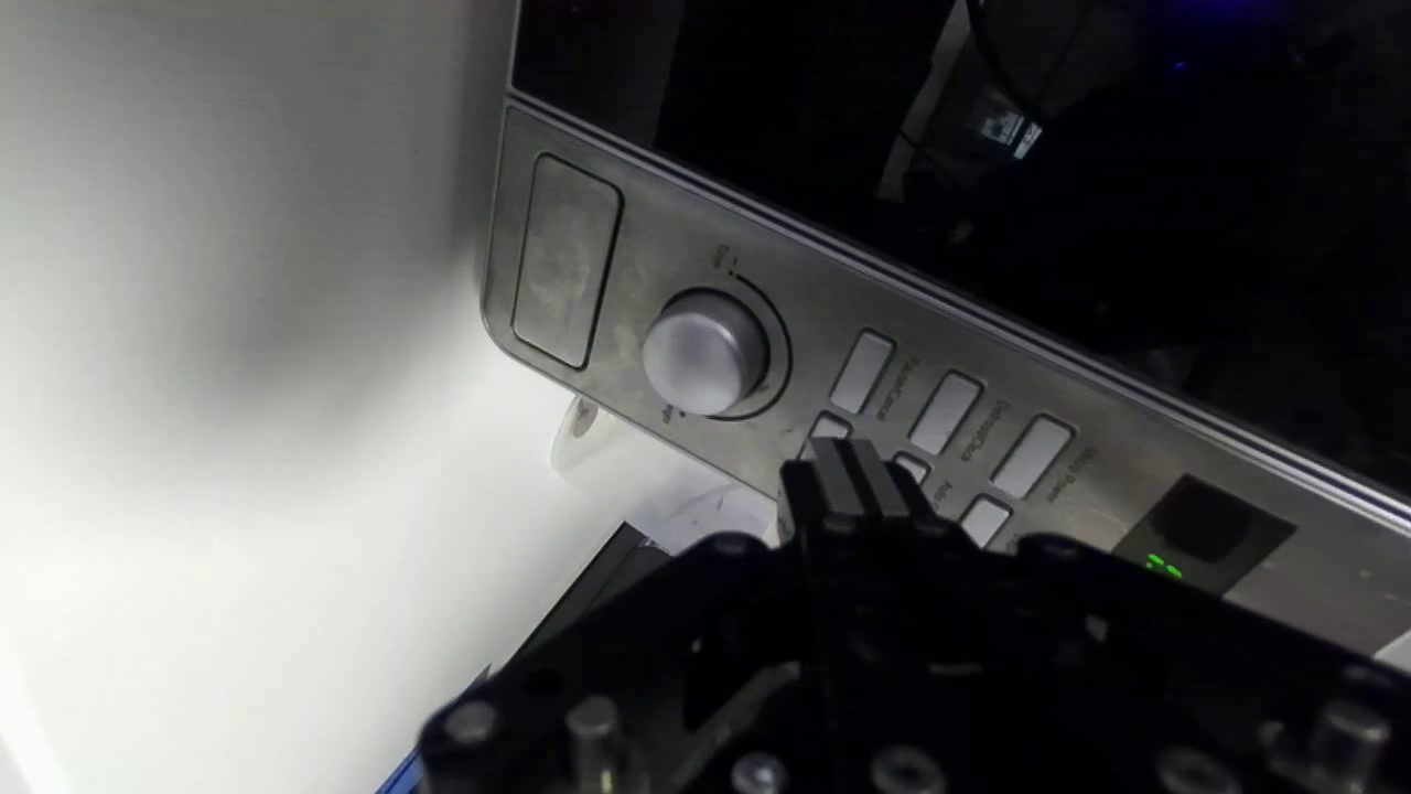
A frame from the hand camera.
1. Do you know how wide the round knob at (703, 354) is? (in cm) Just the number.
3.0
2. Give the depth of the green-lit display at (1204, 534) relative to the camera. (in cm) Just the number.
17.8
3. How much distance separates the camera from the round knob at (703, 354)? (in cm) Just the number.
20.7
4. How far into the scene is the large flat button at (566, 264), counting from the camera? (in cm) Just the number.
22.6
